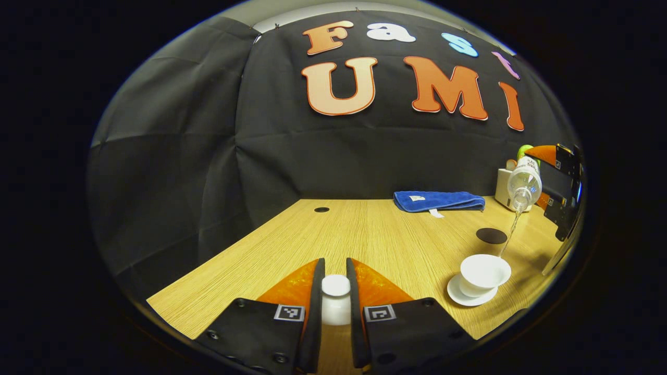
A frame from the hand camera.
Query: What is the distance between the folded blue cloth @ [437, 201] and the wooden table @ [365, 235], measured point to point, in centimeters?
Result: 34.3 centimeters
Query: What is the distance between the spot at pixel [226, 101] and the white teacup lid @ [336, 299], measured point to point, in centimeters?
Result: 76.4 centimeters
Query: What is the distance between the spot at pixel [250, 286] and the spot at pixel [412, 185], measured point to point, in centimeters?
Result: 65.6 centimeters
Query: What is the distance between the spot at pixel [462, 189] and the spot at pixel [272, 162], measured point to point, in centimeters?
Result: 83.4 centimeters
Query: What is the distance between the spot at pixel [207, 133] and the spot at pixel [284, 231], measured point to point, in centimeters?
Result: 47.4 centimeters
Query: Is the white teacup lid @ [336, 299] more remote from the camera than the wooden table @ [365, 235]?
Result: No
